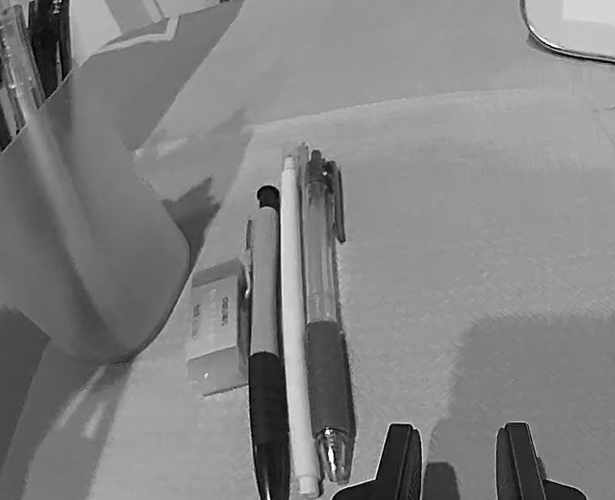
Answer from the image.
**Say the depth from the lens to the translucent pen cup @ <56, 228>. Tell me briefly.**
Approximately 174 mm.

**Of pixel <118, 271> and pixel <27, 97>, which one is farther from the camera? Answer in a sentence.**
The farther one is pixel <118, 271>.

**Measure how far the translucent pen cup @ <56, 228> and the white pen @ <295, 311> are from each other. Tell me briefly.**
Around 86 mm.

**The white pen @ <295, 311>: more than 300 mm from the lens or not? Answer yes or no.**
no

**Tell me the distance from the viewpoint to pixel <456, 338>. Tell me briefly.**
Somewhere near 165 mm.

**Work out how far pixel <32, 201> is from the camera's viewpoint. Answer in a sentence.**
It's about 164 mm away.

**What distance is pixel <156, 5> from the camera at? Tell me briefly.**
Roughly 710 mm.

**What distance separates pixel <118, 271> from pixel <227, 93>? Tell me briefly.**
Looks like 157 mm.

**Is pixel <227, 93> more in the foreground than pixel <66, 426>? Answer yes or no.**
no

